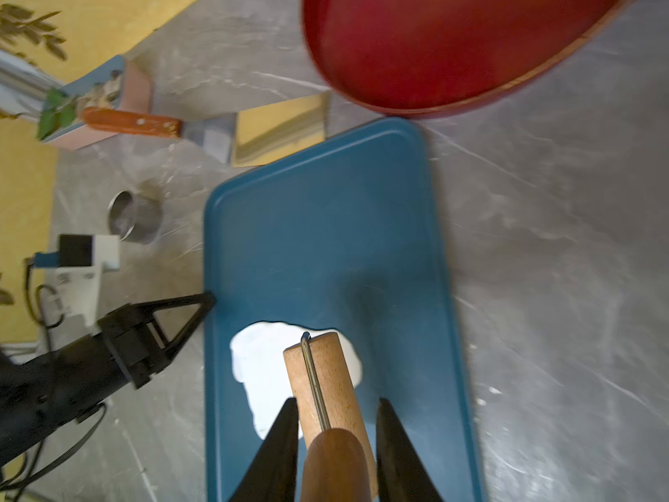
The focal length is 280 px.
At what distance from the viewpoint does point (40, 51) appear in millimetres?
535

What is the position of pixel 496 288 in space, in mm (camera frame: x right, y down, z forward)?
(122, 26, 214)

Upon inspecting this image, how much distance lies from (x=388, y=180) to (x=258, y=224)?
0.153 metres

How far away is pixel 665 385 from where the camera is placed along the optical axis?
0.560 ft

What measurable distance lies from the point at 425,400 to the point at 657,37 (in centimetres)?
28.5

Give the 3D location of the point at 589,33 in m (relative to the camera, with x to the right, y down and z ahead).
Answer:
(0.168, -0.134, 0.188)

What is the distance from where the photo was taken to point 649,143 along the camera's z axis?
0.187 metres

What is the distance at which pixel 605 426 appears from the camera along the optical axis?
0.180m

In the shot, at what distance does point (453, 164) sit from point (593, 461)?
211 millimetres

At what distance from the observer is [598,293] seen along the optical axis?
189 mm

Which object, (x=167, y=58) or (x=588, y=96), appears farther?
(x=167, y=58)

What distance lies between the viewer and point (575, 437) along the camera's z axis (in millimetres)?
185

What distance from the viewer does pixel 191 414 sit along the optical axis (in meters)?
0.333

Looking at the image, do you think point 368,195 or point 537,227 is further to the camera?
point 368,195

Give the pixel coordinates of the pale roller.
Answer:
(339, 373)

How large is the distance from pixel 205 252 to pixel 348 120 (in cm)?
22.1

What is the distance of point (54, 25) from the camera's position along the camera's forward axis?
49.4 cm

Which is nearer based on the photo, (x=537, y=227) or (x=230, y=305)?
(x=537, y=227)
